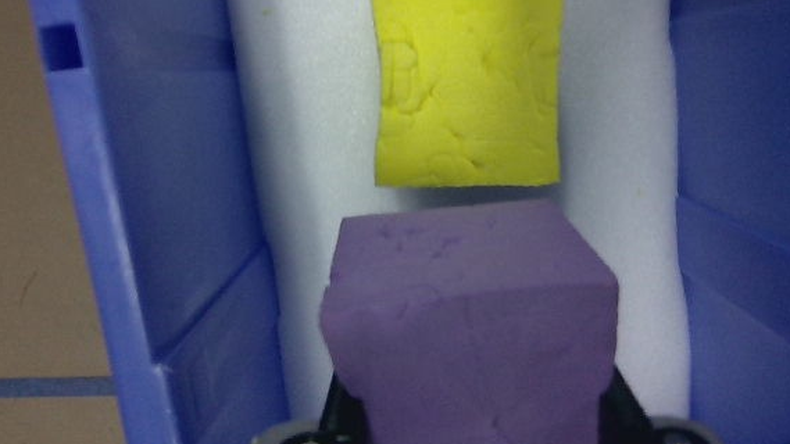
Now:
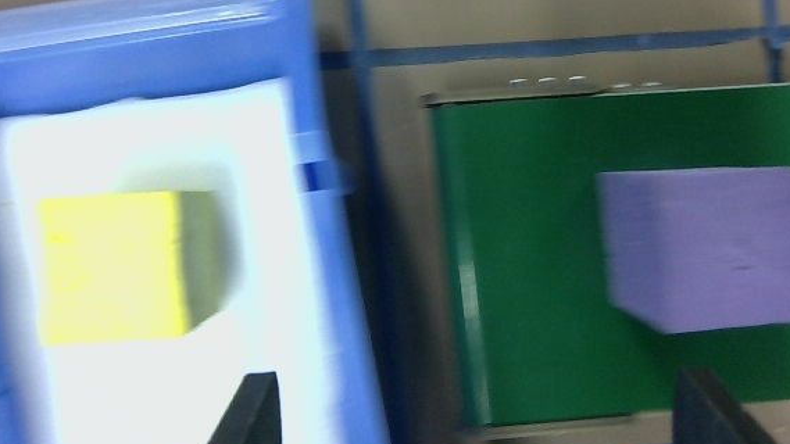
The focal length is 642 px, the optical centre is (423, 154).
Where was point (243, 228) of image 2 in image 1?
[576, 58]
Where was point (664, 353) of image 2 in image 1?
out of view
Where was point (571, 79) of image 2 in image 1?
out of view
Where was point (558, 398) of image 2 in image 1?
out of view
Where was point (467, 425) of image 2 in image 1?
out of view
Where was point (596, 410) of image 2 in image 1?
out of view
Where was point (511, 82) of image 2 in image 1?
out of view
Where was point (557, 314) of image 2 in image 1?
out of view
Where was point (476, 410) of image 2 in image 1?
out of view
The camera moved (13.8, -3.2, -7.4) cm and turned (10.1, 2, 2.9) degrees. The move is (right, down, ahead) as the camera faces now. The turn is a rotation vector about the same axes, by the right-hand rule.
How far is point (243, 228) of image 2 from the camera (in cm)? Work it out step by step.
Match in image 1: (576, 58)
Lens distortion: small
With the camera's turn undone = (576, 58) rotated by (-10.1, -2, -2.9) degrees = (549, 165)
Disparity in x = 549 - 243 = 306 px
Pixels from centre = 549 - 423 = 126 px
Depth = (focal length × move right - pixels from centre × move ahead) / disparity = (642 × 13.8 - 126 × (-7.4)) / 306 = (8859.6 - (-932.4)) / 306 = 9792 / 306 = 32.0 cm
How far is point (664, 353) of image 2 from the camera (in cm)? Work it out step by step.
Match in image 1: out of view, so can't triangulate
Estimated depth ≈ 29.5 cm
